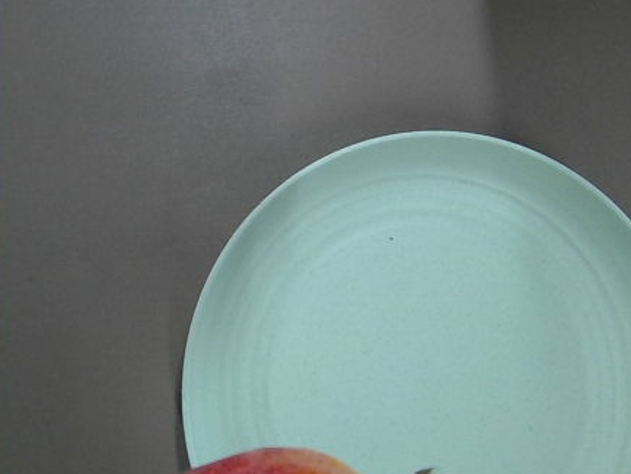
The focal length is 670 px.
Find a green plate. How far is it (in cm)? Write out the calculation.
Pixel: (437, 302)
Edges: (417, 469), (528, 151)
Size in pixels = sqrt((528 - 417)**2 + (469 - 151)**2) = 337 px
Physical size ~ 15.8 cm
Depth = focal length * physical size / size in pixels = 670 * 15.8 / 337 = 31.4 cm
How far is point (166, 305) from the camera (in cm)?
32.1
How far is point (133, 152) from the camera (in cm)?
32.8
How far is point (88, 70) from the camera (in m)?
0.331
